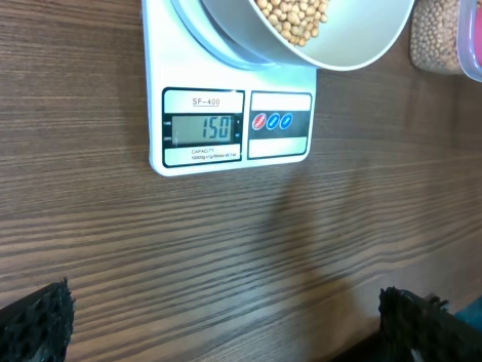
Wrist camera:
Operator: How far ahead of the fingertips, in the direction they point, is the display? Answer in a sentence.
Robot: The approach depth from the fingertips to the display is about 16.4 cm.
Operator: Please tell me how far I should go up or down in the end effector's frame to center on the display. Answer in a sentence.
Robot: In the eye-in-hand camera, the up/down gap between the gripper's aim and the display is 0.3 cm up.
Operator: Please report the distance between the fingertips and the container at (442, 50). Answer in a sentence.
Robot: Measured at the fingertips, my distance to the container at (442, 50) is 40.4 cm.
Operator: Is the arm lined up on the bowl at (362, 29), give or take 5 cm? (yes/no)
Robot: no
Operator: lateral offset of the scale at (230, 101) from the gripper fingers? Answer in a sentence.
Robot: The off-center distance of the scale from the gripper centerline is 0.3 cm left.
Operator: How far to the side of the end effector does the display lie? Answer in a sentence.
Robot: With respect to the gripper tips, the lateral displacement of the display is 2.7 cm left.
Operator: How far away along the pointing direction is the bowl from the gripper fingertips? Answer in a sentence.
Robot: The fingertips would come level with the bowl after a forward move of 18.9 cm.
